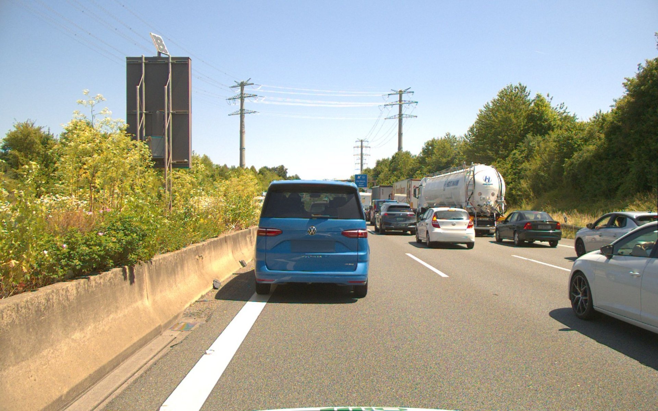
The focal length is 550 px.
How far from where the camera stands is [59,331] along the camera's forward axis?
445 cm

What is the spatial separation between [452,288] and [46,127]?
59212 mm

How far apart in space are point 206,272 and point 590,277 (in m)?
6.17

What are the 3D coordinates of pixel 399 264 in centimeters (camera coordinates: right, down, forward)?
(169, 154, 1432)

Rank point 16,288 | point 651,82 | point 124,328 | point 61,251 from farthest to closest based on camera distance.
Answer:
point 651,82
point 124,328
point 61,251
point 16,288

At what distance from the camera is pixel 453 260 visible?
15847 mm

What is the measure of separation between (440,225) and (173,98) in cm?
1218

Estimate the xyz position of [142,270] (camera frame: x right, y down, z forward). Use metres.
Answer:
(-2.28, 0.77, 6.57)

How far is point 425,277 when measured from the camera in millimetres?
11831

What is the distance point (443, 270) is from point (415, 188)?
40440 mm

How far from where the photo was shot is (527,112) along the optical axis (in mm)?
64220

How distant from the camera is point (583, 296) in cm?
785

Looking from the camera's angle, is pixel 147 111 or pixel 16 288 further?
pixel 147 111

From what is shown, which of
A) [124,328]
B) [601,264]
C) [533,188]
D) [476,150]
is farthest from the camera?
[476,150]

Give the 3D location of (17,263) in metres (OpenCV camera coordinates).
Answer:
(-2.44, 0.45, 4.26)

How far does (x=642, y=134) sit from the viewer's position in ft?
119

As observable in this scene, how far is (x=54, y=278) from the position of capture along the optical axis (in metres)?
4.77

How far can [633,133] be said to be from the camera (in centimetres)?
3667

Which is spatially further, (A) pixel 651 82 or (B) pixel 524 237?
(A) pixel 651 82

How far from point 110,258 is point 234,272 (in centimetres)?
633

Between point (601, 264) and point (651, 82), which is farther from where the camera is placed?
point (651, 82)

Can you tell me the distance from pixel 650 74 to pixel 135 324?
39.7 metres

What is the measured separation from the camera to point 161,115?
35.7 ft
